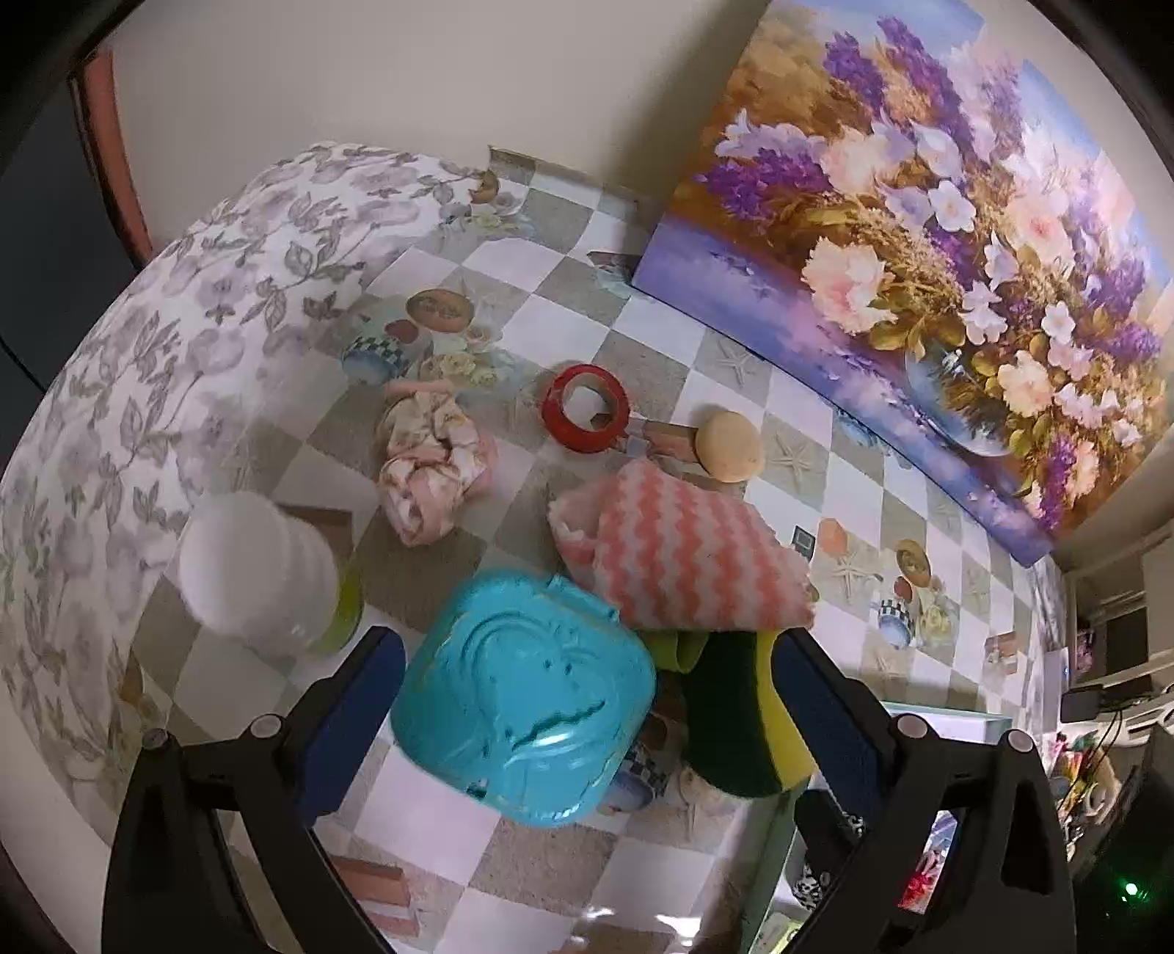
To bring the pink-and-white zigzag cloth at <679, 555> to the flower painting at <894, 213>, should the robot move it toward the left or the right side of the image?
Right
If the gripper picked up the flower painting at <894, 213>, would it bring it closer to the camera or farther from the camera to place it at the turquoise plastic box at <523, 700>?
Closer
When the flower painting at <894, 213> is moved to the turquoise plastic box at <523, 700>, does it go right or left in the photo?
Left
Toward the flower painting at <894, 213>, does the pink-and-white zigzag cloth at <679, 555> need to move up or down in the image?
Up
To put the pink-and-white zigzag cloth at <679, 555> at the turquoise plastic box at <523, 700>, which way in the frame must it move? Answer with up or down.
Down
